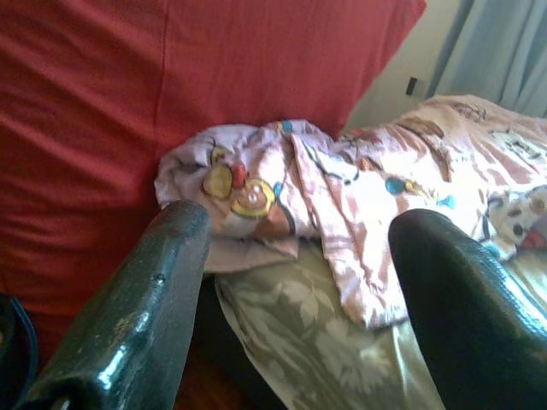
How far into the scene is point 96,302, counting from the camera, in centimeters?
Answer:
~6.0cm
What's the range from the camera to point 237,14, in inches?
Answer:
~21.2in
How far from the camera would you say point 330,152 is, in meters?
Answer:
~0.865m
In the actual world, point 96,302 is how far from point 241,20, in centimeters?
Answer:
~58.6cm
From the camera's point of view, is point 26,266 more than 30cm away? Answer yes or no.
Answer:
yes
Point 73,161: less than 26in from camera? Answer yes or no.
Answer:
yes
